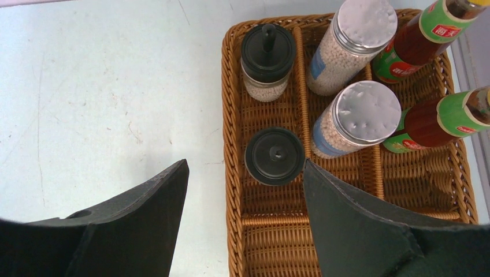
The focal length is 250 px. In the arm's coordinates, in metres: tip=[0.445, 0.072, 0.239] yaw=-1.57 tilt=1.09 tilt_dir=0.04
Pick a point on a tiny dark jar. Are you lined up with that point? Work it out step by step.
Tiny dark jar: at (274, 151)
Spot straight below the gripper: (252, 175)
Gap right in the picture ≈ 0.022 m
Gap up in the picture ≈ 0.024 m
Picture right, in the arm's axes = (cos(yaw), sin(yaw)) = (cos(-1.57), sin(-1.57)) = (0.001, -1.000)
Picture up, in the arm's axes = (-sin(yaw), cos(yaw)) = (1.000, 0.001)
Move = gap right × picture right + gap up × picture up = 0.022 × (0.001, -1.000) + 0.024 × (1.000, 0.001) = (0.024, -0.022) m
Target = tip + move = (0.445, 0.072) + (0.024, -0.022) = (0.469, 0.050) m
Distance to move = √(0.024² + (-0.022)²) = 0.033 m
Lined up (within 0.02 m)? 0.033 ≥ 0.02, so no
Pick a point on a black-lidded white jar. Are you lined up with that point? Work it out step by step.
Black-lidded white jar: at (267, 43)
Spot straight below the gripper: (252, 175)
Gap right in the picture ≈ 0.016 m
Gap up in the picture ≈ 0.132 m
Picture right, in the arm's axes = (cos(yaw), sin(yaw)) = (cos(-1.57), sin(-1.57)) = (0.001, -1.000)
Picture up, in the arm's axes = (-sin(yaw), cos(yaw)) = (1.000, 0.001)
Move = gap right × picture right + gap up × picture up = 0.016 × (0.001, -1.000) + 0.132 × (1.000, 0.001) = (0.132, -0.016) m
Target = tip + move = (0.445, 0.072) + (0.132, -0.016) = (0.577, 0.056) m
Distance to move = √(0.132² + (-0.016)²) = 0.133 m
Lined up (within 0.02 m)? 0.133 ≥ 0.02, so no
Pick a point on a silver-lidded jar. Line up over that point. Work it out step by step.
Silver-lidded jar: at (357, 121)
Spot straight below the gripper: (252, 175)
Gap right in the picture ≈ 0.093 m
Gap up in the picture ≈ 0.045 m
Picture right, in the arm's axes = (cos(yaw), sin(yaw)) = (cos(-1.57), sin(-1.57)) = (0.001, -1.000)
Picture up, in the arm's axes = (-sin(yaw), cos(yaw)) = (1.000, 0.001)
Move = gap right × picture right + gap up × picture up = 0.093 × (0.001, -1.000) + 0.045 × (1.000, 0.001) = (0.045, -0.093) m
Target = tip + move = (0.445, 0.072) + (0.045, -0.093) = (0.490, -0.021) m
Distance to move = √(0.045² + (-0.093)²) = 0.103 m
Already lined up (within 0.02 m)? 0.103 ≥ 0.02, so no
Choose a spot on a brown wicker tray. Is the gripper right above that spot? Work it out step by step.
Brown wicker tray: at (419, 179)
Spot straight below the gripper: (252, 175)
Gap right in the picture ≈ 0.229 m
Gap up in the picture ≈ 0.000 m
Picture right, in the arm's axes = (cos(yaw), sin(yaw)) = (cos(-1.57), sin(-1.57)) = (0.001, -1.000)
Picture up, in the arm's axes = (-sin(yaw), cos(yaw)) = (1.000, 0.001)
Move = gap right × picture right + gap up × picture up = 0.229 × (0.001, -1.000) + 0.000 × (1.000, 0.001) = (0.000, -0.229) m
Target = tip + move = (0.445, 0.072) + (0.000, -0.229) = (0.445, -0.157) m
Distance to move = √(0.000² + (-0.229)²) = 0.229 m
Lined up (within 0.02 m)? 0.229 ≥ 0.02, so no
